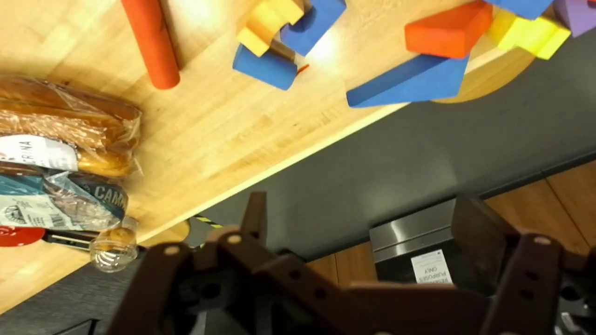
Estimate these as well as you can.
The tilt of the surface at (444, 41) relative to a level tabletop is 43 degrees.
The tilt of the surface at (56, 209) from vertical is 82 degrees.
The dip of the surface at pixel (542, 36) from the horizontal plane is 29 degrees.
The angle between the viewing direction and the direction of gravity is 49 degrees.
